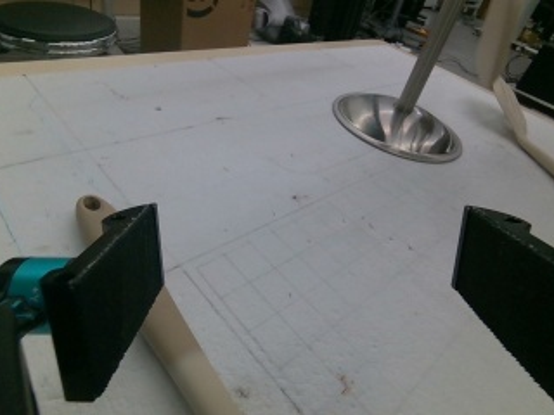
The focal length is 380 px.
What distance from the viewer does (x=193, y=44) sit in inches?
67.61

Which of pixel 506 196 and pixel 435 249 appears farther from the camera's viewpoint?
pixel 506 196

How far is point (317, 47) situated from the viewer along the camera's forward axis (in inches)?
22.95

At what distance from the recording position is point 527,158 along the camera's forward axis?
43.9cm

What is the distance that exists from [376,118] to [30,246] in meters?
0.34

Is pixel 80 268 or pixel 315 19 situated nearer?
pixel 80 268

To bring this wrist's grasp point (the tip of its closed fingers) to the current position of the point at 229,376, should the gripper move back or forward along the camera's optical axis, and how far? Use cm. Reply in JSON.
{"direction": "forward", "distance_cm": 5.6}

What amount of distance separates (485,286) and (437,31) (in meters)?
0.34

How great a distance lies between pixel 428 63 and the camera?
1.219 ft

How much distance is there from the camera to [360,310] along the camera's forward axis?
0.21 metres

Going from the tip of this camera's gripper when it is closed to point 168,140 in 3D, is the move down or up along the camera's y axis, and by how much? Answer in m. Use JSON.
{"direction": "up", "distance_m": 0.061}

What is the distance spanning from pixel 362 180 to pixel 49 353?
250 millimetres

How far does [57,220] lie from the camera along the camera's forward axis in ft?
0.70

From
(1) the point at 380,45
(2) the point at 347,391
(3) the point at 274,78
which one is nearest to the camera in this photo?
(2) the point at 347,391

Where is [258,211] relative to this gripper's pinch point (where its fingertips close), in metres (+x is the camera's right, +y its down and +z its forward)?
(-0.021, -0.004, 0.146)

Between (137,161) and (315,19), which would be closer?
(137,161)

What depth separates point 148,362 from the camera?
16.7cm

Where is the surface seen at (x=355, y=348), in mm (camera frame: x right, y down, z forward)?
(41, 73, 195)

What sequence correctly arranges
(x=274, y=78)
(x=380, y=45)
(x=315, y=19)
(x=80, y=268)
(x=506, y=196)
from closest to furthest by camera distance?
(x=80, y=268), (x=506, y=196), (x=274, y=78), (x=380, y=45), (x=315, y=19)

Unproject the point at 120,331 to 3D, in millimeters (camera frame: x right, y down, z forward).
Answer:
(-32, 26, 77)

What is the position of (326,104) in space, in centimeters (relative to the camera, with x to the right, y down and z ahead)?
(5.5, -11.7, 42.6)

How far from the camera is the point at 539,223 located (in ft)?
1.09

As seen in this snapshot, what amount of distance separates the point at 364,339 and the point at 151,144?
20.9 centimetres

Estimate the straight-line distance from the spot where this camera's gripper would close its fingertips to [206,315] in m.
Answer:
0.10

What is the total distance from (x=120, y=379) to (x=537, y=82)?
10.456ft

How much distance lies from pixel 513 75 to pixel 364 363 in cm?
358.6

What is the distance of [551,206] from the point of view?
1.185 ft
